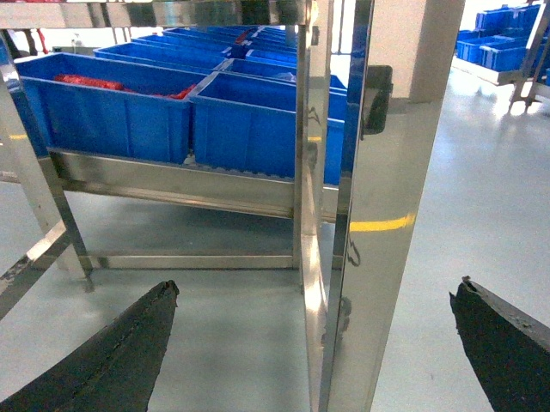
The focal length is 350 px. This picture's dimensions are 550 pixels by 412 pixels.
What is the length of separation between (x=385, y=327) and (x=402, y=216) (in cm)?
9.4

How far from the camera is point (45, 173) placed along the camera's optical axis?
725 mm

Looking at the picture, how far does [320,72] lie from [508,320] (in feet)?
2.042

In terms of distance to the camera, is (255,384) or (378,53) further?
(255,384)

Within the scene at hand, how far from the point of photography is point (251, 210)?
89.5 cm

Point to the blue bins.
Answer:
(95, 83)

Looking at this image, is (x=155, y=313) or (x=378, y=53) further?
(x=378, y=53)

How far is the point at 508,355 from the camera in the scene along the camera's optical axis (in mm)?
77

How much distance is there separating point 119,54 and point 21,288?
3.372ft

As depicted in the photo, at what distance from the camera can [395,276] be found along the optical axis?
0.215 metres

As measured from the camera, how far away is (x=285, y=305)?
2.854 ft

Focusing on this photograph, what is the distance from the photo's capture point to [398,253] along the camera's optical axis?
20.6 cm

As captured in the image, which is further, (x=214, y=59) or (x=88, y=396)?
(x=214, y=59)

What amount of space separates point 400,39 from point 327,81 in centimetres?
52.8

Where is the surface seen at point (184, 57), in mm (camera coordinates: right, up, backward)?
(-412, 667, -1469)

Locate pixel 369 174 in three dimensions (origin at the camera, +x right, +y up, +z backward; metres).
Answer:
(0.047, 0.020, -0.181)

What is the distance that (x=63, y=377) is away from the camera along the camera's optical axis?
0.217 ft

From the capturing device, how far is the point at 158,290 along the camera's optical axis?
3.75 inches
